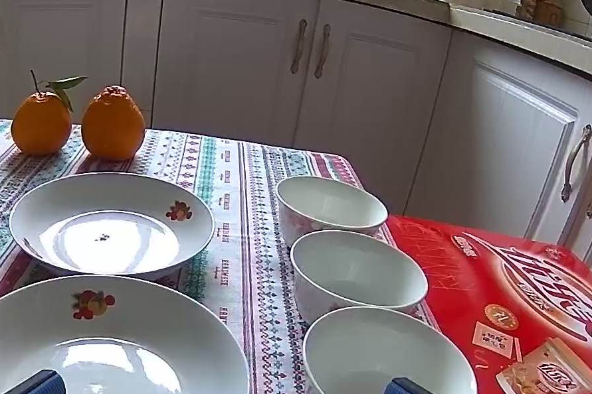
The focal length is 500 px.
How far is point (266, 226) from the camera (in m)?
0.516
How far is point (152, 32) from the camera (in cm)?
111.9
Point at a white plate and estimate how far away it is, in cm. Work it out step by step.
Location: (108, 223)
Opposite edges: (10, 218), (213, 230)
Size in the image = sqrt((213 - 10)^2 + (230 - 218)^2) = 203 px
Actual size: about 18.3 cm
Depth = focal length * actual size / size in the image = 500 * 18.3 / 203 = 45.1 cm
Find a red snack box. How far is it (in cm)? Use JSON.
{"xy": [551, 343], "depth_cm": 42.5}
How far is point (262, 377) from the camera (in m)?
0.333
